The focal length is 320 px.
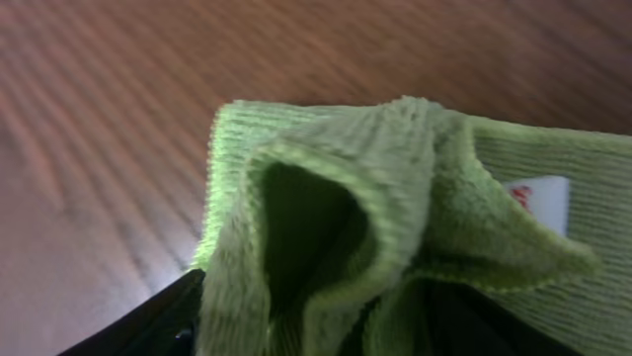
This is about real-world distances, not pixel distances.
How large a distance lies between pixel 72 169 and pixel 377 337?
6.20 inches

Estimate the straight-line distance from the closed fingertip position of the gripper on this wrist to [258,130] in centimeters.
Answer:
6.8

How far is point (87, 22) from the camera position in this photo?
0.163 metres

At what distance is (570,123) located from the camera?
0.115 meters

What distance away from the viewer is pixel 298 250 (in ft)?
0.308

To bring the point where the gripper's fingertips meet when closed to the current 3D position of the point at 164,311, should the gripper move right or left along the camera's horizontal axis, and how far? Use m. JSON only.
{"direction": "left", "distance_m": 0.034}

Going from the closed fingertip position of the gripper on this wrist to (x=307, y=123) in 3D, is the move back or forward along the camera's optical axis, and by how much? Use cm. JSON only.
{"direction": "forward", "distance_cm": 3.1}

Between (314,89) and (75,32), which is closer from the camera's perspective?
(314,89)

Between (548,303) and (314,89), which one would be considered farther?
(314,89)

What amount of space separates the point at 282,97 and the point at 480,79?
79mm

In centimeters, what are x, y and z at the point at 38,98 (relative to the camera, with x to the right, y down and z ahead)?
(-14.2, -4.0, 16.3)

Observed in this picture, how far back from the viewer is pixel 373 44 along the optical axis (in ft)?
0.435

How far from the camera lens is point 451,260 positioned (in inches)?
3.62

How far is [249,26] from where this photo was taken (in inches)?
5.70

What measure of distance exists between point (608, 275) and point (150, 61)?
7.91 inches

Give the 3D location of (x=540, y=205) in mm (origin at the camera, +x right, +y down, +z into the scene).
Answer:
(78, 10, 109)

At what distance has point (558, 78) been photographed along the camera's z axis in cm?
11.7

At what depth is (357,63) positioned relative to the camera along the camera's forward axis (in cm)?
13.3

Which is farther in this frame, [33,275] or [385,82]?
[33,275]

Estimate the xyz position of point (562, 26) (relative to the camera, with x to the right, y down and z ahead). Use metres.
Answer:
(0.094, -0.056, 0.119)

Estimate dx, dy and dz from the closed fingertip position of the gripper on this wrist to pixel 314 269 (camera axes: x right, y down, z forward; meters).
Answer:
(0.001, -0.006, 0.004)

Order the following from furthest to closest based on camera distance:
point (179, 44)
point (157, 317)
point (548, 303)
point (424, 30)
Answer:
point (179, 44), point (424, 30), point (548, 303), point (157, 317)

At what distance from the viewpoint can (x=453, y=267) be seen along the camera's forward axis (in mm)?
92

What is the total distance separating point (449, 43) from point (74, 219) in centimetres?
18.5

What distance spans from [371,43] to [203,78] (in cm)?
7.6

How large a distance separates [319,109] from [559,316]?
0.361ft

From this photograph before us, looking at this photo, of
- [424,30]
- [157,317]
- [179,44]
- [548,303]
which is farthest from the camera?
[179,44]
